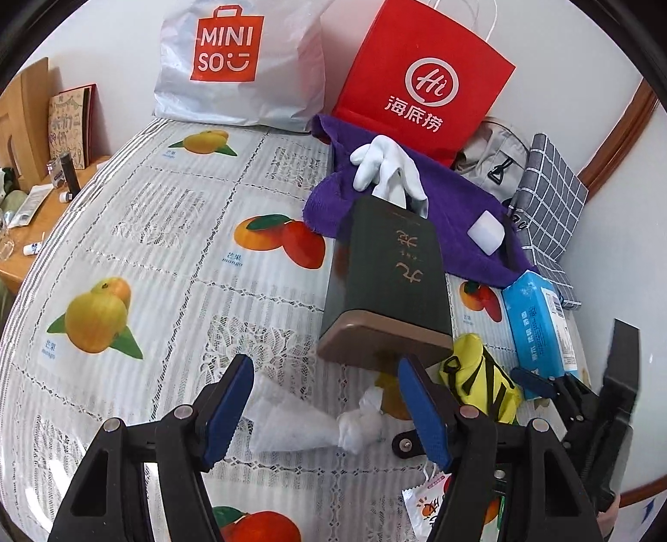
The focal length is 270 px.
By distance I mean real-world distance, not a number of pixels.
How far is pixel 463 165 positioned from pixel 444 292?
1.306 ft

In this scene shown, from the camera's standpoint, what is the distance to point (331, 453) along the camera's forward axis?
0.143 m

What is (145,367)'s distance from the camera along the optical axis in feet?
0.427

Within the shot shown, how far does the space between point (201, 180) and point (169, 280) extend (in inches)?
4.80

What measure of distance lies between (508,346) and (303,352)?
257mm

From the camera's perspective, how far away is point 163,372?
13.4 centimetres

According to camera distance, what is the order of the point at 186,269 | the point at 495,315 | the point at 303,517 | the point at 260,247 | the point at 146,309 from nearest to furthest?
the point at 303,517 < the point at 146,309 < the point at 186,269 < the point at 260,247 < the point at 495,315

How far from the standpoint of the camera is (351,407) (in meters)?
0.168

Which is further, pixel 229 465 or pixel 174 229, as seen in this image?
pixel 174 229

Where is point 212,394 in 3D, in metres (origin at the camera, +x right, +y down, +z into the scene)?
(-0.043, 0.043, 0.079)

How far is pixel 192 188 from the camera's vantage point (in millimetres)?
229

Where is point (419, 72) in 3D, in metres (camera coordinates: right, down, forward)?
(0.127, -0.294, 0.293)

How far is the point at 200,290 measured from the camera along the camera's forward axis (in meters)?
0.177

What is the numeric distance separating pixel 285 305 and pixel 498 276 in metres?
0.266

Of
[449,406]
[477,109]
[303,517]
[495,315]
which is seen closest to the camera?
[449,406]

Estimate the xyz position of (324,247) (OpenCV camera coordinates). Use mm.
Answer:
(-9, -22, 243)

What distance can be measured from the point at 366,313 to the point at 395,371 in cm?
7.5

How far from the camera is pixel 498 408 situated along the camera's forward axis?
0.607 ft

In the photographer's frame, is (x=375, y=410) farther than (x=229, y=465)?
Yes

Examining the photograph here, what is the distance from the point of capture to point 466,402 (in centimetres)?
17.9

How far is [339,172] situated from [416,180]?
0.280ft

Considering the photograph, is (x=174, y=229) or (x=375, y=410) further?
(x=174, y=229)

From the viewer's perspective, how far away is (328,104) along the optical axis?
0.375m
